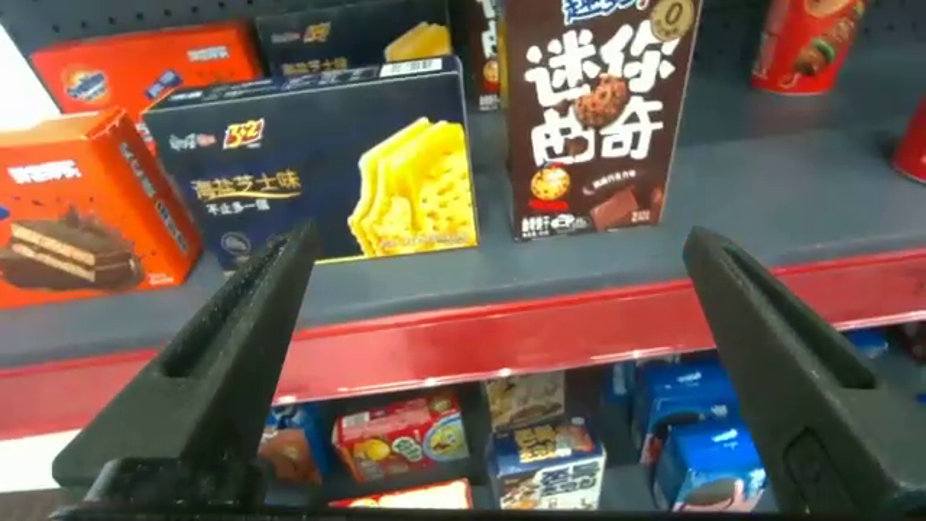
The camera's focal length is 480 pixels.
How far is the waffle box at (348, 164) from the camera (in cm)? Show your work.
Physical span ≈ 16.0 cm
Opposite edges: (178, 186), (467, 150)
Span in the image = √((467 - 178)² + (186 - 150)²) = 291 px
Depth = focal length × physical span / span in the image = 480 × 16.0 / 291 = 26.4 cm
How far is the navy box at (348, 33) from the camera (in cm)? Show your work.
Physical span ≈ 16.0 cm
Opposite edges: (262, 44), (448, 22)
Span in the image = √((448 - 262)² + (44 - 22)²) = 187 px
Depth = focal length × physical span / span in the image = 480 × 16.0 / 187 = 41.1 cm
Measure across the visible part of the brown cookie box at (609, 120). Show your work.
Physical span ≈ 9.3 cm
Opposite edges: (507, 120), (679, 120)
Span in the image = 679 - 507 = 172 px
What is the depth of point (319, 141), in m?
0.244
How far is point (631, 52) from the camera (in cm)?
22.6
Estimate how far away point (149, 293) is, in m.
0.300
